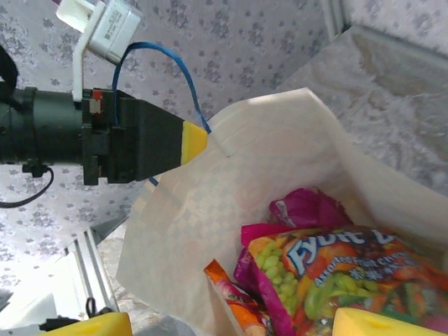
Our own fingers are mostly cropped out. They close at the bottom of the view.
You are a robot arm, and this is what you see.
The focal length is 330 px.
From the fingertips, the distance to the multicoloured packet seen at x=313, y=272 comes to 22.8 centimeters.
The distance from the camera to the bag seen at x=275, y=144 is 34.7 centimeters.
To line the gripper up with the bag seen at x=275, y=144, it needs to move 4.9 centimeters to the right.
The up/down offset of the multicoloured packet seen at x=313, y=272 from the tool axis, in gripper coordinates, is 11.8 centimeters down.
